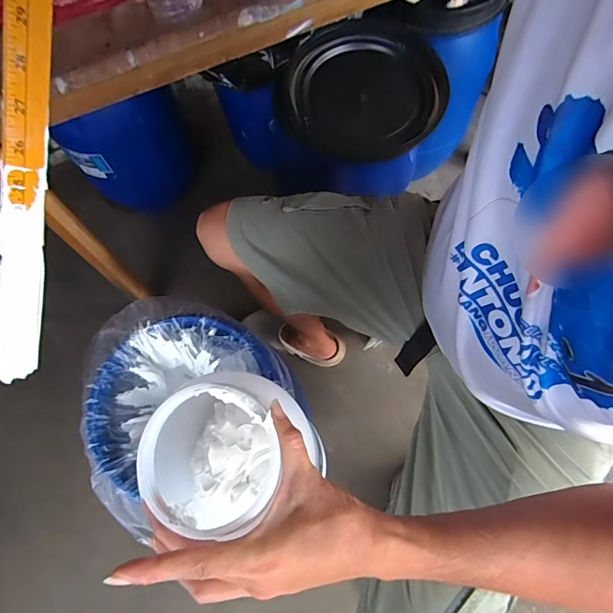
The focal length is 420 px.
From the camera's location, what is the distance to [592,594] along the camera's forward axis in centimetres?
30.8

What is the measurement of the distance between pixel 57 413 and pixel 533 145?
135.7 cm

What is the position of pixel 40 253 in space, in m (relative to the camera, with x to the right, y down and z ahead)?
(-0.203, -0.041, 0.320)

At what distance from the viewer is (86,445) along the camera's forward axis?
22.27 inches

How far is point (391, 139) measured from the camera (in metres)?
0.712

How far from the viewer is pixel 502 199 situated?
317 mm

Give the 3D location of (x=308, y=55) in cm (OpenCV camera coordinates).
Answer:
(0.4, -44.9, 75.1)

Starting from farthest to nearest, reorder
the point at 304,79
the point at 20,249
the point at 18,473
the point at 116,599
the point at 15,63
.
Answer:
the point at 18,473, the point at 116,599, the point at 304,79, the point at 20,249, the point at 15,63

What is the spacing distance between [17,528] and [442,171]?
1529 mm

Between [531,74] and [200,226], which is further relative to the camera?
[200,226]

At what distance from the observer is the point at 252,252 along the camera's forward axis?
0.611m

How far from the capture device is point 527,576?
305 mm

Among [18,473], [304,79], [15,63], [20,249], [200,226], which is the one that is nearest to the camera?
[15,63]

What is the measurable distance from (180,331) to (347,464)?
0.568m

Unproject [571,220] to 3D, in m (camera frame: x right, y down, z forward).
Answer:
(0.161, -0.053, 0.256)

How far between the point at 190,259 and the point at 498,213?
97.4cm

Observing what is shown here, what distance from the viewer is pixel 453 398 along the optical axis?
53.4 cm

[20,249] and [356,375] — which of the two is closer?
[20,249]

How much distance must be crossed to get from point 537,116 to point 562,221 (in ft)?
0.230

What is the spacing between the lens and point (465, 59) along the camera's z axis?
89.5 cm

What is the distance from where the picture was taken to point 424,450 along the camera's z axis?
0.541 metres

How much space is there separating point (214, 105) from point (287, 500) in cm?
143.8

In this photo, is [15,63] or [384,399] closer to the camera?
[15,63]
